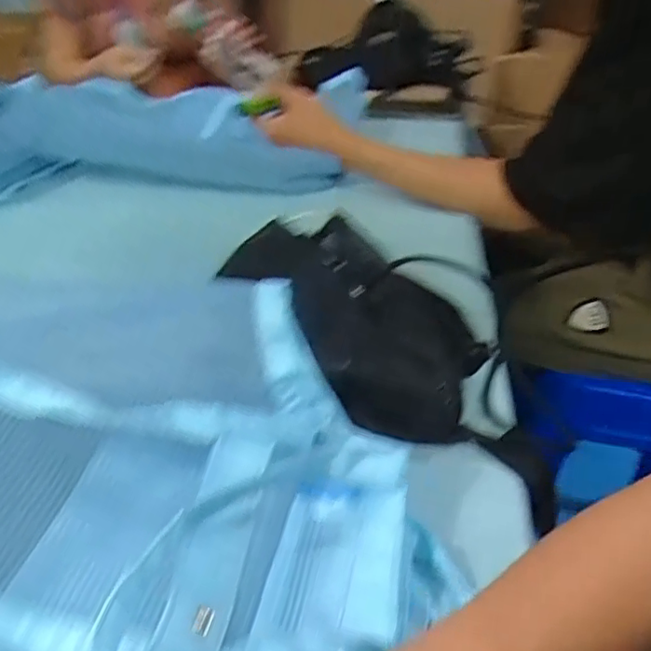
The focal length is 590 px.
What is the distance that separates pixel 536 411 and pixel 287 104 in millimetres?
507

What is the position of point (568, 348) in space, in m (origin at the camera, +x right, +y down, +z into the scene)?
(0.296, 0.028, 0.715)

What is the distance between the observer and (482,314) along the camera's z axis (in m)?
0.505

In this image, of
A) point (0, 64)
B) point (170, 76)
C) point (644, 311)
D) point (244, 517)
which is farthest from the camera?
point (0, 64)

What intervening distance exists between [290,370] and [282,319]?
3.4 cm

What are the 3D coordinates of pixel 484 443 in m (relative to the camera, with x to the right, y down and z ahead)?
(0.106, 0.079, 0.390)

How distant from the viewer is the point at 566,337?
713mm

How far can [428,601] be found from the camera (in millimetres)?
306

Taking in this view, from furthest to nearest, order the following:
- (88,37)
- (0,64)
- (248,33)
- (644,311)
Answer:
(0,64) → (88,37) → (248,33) → (644,311)

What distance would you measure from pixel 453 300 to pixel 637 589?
0.936 feet

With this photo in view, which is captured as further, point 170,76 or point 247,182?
point 170,76

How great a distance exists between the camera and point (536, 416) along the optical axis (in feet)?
2.594

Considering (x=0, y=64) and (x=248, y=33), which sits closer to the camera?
(x=248, y=33)

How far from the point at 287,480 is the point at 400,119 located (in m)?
0.797

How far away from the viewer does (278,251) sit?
21.11 inches

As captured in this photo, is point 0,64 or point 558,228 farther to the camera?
point 0,64

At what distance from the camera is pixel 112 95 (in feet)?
3.074

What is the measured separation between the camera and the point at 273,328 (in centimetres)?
39.0

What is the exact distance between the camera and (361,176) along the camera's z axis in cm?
71.0

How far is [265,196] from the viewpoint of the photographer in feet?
2.394

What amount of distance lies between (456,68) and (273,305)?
120.4 cm

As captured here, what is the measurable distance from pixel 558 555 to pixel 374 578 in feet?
0.301

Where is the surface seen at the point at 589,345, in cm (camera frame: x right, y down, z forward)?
(31.6, 2.3, 70.2)
